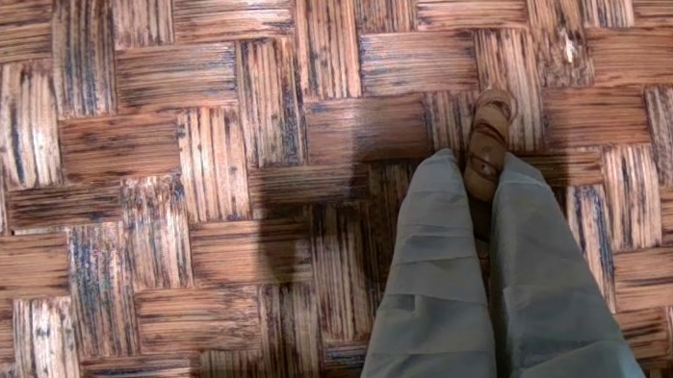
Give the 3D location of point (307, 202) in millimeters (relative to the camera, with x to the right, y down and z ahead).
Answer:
(-6, 3, 141)

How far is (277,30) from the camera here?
14.0cm

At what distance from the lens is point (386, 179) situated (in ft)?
0.45

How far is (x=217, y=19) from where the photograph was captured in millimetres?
141

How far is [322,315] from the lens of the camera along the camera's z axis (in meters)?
0.14

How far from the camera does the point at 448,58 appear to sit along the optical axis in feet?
0.46

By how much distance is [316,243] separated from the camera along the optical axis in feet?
0.46

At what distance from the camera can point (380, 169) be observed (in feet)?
0.46

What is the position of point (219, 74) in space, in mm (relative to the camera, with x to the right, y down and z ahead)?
(-25, -25, 141)

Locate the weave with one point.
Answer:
(188, 113)

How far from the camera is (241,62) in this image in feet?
0.46
